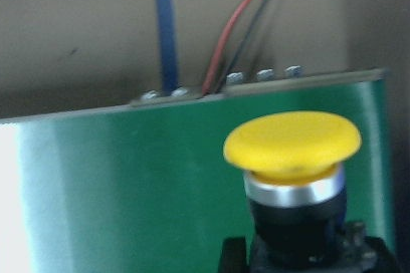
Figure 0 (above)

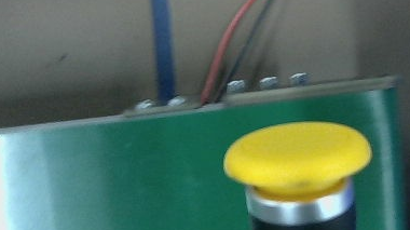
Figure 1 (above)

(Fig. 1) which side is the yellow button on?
right
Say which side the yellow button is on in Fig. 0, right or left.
right
